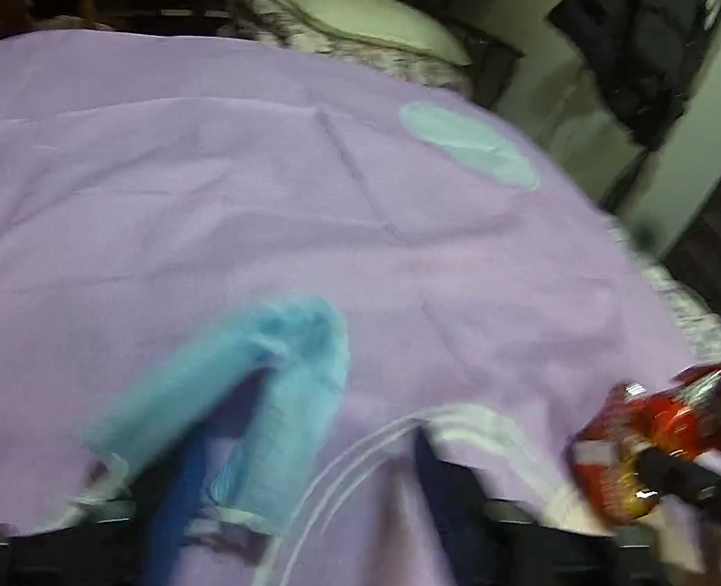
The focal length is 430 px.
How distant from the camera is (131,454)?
0.330ft

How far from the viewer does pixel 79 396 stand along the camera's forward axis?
0.362 feet

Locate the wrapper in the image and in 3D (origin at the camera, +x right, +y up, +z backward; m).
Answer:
[648,440], at (0.126, -0.059, -0.143)

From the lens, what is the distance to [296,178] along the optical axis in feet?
0.768

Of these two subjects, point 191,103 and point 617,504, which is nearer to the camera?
point 617,504

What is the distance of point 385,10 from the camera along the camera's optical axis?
44.02 inches

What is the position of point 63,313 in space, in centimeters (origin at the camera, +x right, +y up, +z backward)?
(-10.8, -0.6, -12.7)

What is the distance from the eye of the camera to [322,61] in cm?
44.4

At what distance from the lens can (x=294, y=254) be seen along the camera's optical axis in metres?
0.191

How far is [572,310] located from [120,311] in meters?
0.257

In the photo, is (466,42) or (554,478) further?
(466,42)

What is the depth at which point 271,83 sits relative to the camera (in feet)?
1.068

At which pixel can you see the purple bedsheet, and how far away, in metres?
[102, 211], 0.165 metres

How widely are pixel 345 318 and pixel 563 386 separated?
12.2cm

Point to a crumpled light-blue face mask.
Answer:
(293, 416)

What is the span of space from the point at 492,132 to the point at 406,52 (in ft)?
2.935

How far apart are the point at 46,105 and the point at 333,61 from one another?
343mm

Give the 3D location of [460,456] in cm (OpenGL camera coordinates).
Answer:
(3.8, -5.9, -14.6)

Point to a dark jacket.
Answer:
[635, 31]

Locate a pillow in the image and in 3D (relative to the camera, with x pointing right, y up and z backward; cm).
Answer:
(365,18), at (3.8, 79.7, -104.7)

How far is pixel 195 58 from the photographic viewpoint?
33.5 cm

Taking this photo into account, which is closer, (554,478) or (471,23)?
(554,478)
